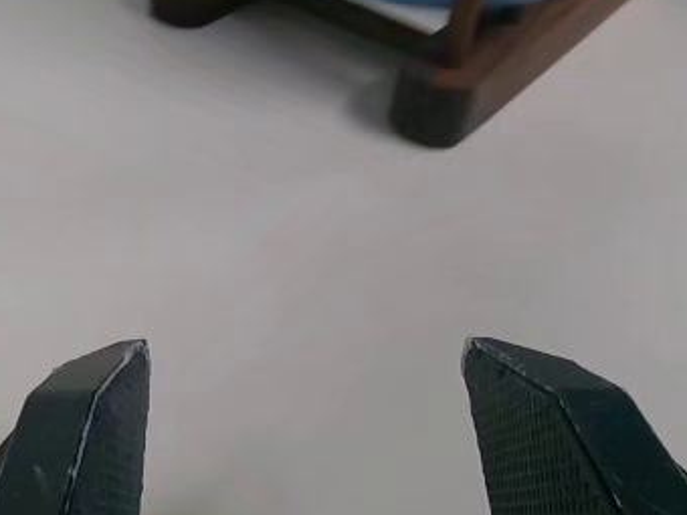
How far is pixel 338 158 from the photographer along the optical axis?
0.218m

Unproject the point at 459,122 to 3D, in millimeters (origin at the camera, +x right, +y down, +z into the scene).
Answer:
(30, -36, 222)

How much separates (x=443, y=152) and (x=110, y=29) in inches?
4.36

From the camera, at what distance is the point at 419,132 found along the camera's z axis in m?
0.225

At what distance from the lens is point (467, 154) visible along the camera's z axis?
0.228 metres

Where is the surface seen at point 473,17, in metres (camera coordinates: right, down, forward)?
(0.033, -0.061, 0.215)

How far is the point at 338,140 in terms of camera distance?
224 mm

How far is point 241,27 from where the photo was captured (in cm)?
26.0

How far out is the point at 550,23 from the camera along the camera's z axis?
0.252 m

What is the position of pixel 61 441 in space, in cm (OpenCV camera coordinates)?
(-2.5, 1.6, 6.8)

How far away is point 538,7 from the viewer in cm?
25.6

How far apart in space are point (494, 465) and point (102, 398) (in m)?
0.047

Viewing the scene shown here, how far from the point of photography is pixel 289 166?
211 mm

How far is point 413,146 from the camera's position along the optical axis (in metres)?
0.227
